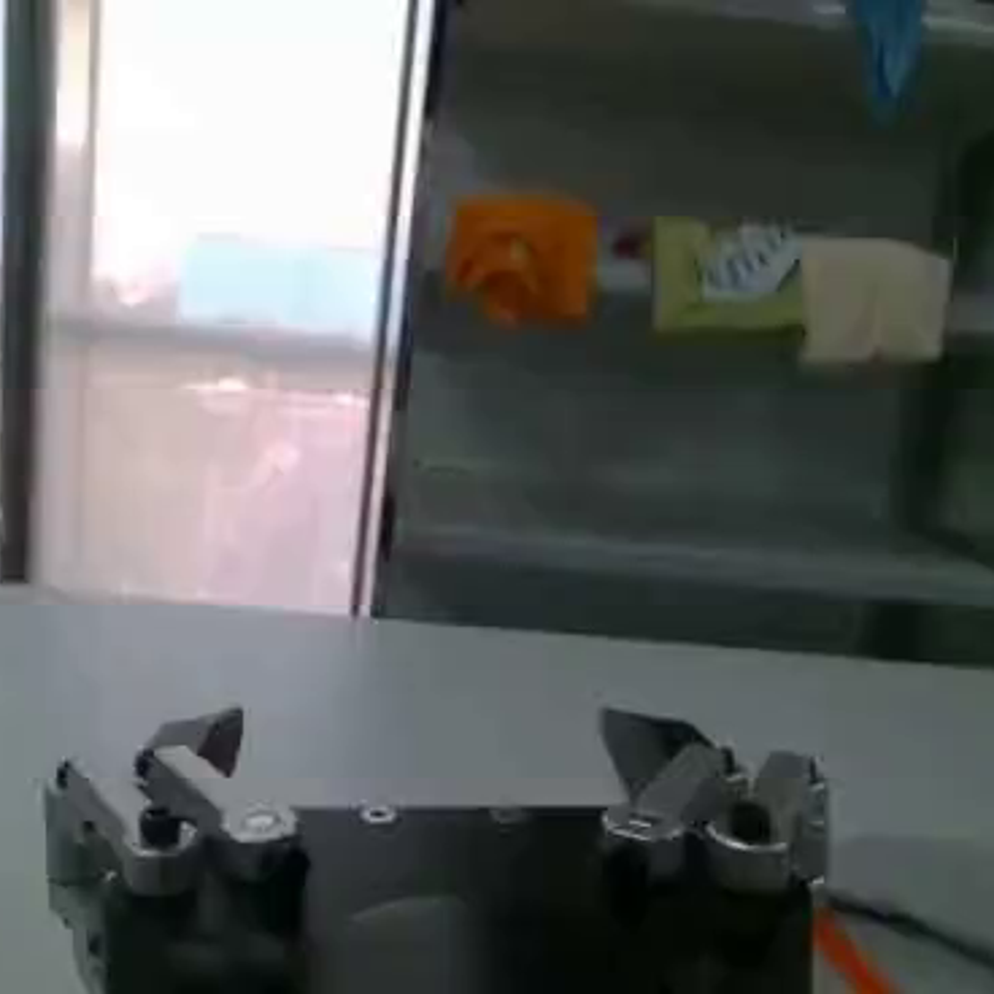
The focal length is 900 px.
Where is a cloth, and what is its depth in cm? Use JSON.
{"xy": [876, 284], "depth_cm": 111.3}
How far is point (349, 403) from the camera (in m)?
1.700
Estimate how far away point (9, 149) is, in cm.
162.1
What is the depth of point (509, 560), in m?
1.145
